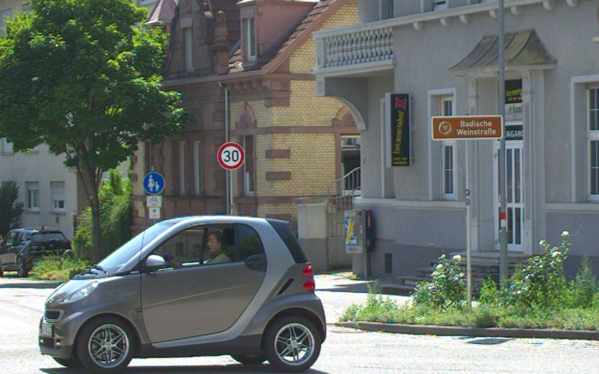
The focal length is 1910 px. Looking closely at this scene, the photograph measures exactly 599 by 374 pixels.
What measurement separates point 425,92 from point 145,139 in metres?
16.3

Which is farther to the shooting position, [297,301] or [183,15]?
[183,15]

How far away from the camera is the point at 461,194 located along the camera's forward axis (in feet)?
133

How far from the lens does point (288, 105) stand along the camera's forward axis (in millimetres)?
51912

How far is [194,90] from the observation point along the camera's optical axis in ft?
180

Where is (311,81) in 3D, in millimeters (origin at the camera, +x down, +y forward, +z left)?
(-2845, 52093, -341)

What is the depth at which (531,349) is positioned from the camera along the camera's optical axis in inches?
892

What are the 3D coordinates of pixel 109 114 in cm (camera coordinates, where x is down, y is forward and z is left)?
(-202, 5387, 533)

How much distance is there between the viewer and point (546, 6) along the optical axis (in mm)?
36854

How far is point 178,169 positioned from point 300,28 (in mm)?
5420

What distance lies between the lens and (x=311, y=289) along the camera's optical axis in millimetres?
18855

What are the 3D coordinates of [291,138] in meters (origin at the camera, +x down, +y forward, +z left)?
(-1.30, 51.88, 0.23)

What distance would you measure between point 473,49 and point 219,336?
2179 centimetres

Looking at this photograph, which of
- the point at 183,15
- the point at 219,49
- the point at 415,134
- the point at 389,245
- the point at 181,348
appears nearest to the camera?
the point at 181,348

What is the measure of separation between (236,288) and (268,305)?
36cm

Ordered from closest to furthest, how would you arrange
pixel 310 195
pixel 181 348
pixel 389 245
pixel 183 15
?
pixel 181 348, pixel 389 245, pixel 310 195, pixel 183 15

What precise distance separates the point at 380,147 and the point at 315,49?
6863 mm

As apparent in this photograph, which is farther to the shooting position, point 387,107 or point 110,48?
point 110,48

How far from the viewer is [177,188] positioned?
170ft

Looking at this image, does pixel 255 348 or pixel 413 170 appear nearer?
pixel 255 348

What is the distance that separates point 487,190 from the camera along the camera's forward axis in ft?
127

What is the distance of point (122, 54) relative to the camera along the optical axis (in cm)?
5393

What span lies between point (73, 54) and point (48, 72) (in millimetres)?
1034
